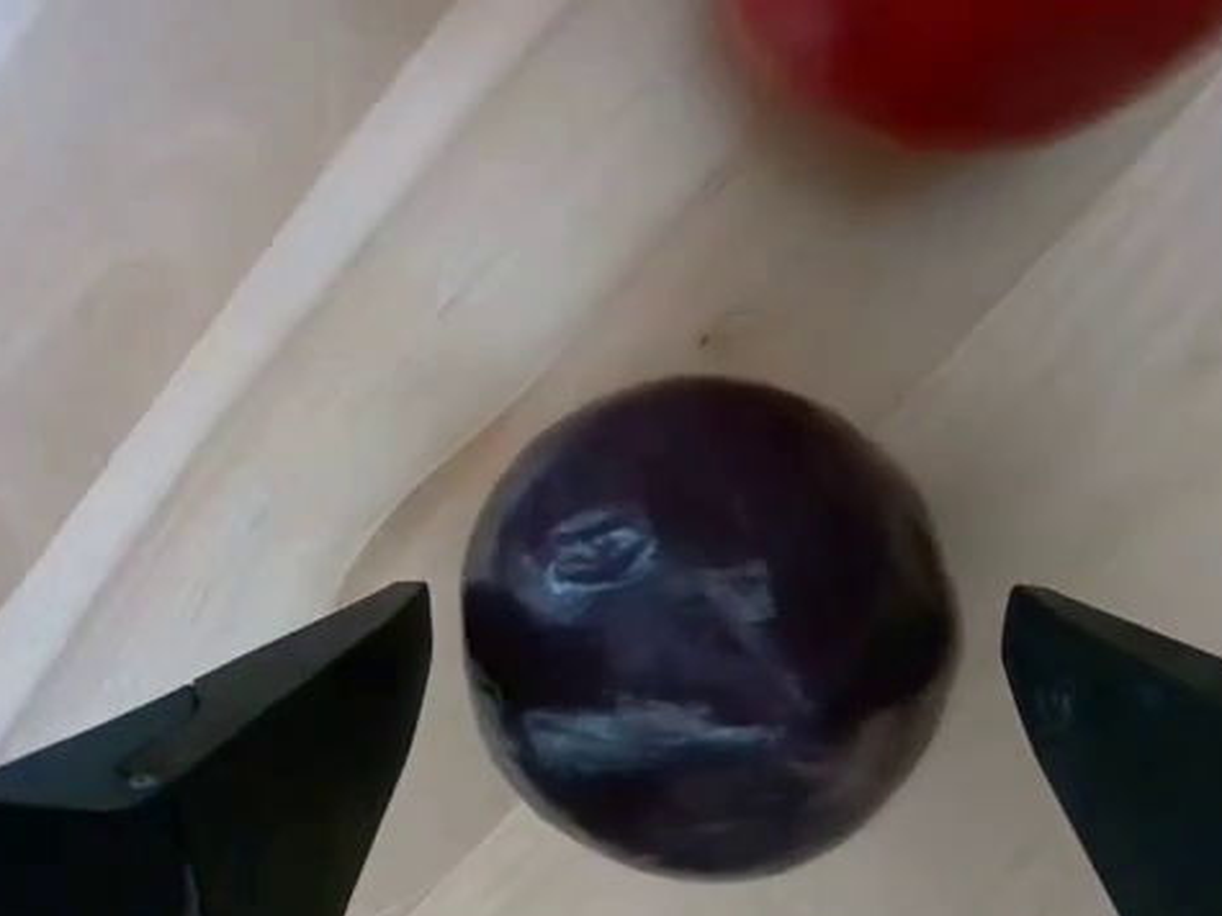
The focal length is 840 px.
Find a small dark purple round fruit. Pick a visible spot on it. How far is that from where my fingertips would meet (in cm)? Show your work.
Where the fingertips would meet: pixel (727, 617), depth ≈ 11.0 cm
Small dark purple round fruit: pixel (708, 600), depth ≈ 8.7 cm
Forward = object depth - fingertip depth = 8.7 - 11.0 = -2.3 cm
Right of the fingertips ≈ -0.4 cm
Down from the fingertips ≈ -0.6 cm
Distance = √(forward² + right² + down²) = √((-2.3)² + (-0.4)² + (-0.6)²) = 2.4 cm
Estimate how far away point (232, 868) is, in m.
0.065
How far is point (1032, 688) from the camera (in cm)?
10.0
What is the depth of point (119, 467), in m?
0.143
